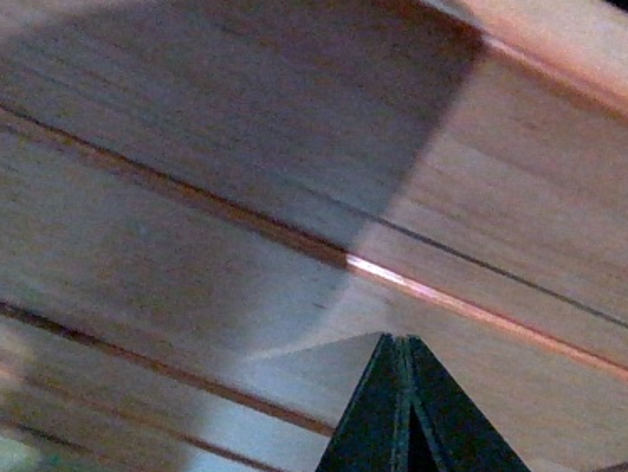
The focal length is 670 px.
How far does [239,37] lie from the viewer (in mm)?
60

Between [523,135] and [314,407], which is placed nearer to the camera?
[523,135]

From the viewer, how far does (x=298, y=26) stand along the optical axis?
2.29 inches

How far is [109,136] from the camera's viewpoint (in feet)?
0.25

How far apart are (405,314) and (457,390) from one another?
0.02 meters

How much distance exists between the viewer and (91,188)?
0.276 ft

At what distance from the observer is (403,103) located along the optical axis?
0.06 meters

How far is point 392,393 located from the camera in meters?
0.08

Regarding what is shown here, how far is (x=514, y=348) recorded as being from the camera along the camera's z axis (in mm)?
93

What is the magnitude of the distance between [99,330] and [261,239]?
0.191 feet

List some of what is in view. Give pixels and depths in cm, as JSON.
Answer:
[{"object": "panel", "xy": [306, 135], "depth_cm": 6.7}]

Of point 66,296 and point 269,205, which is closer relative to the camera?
point 269,205

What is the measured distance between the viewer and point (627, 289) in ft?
0.25

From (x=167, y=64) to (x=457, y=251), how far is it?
39 millimetres

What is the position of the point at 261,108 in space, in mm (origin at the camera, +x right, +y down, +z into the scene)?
(-5, -13, 66)

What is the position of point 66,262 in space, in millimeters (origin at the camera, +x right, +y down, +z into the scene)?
(-38, 4, 104)

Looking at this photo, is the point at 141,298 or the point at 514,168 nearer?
the point at 514,168

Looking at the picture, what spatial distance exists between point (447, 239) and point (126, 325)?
2.69 inches
